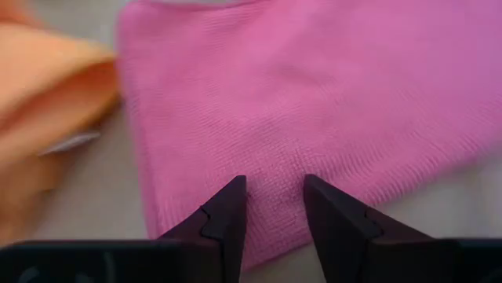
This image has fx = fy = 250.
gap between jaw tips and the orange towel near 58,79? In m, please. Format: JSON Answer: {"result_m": 0.116}
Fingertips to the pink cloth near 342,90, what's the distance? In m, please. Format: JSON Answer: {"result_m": 0.058}
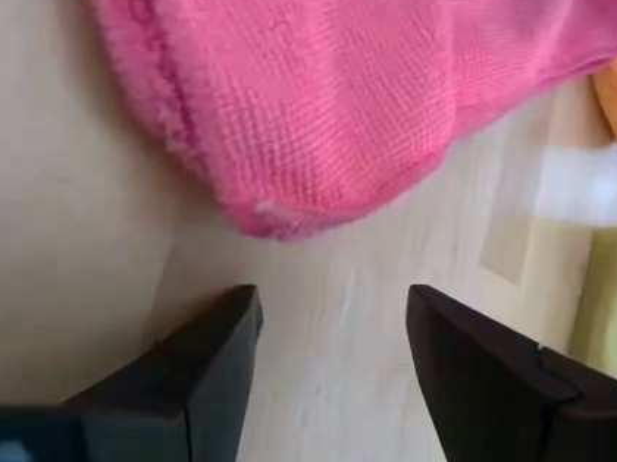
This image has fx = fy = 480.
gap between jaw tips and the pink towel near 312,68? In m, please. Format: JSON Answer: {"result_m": 0.052}
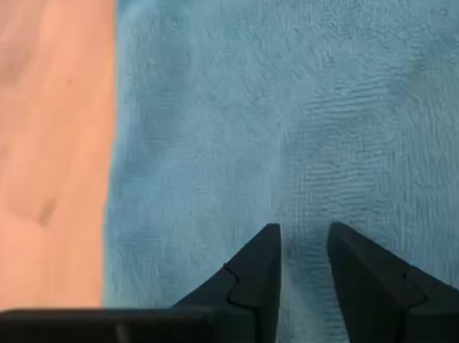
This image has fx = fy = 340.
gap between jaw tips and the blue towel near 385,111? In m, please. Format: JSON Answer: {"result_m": 0.052}
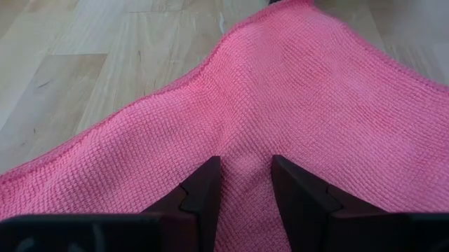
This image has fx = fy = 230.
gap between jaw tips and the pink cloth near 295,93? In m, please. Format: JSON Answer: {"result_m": 0.047}
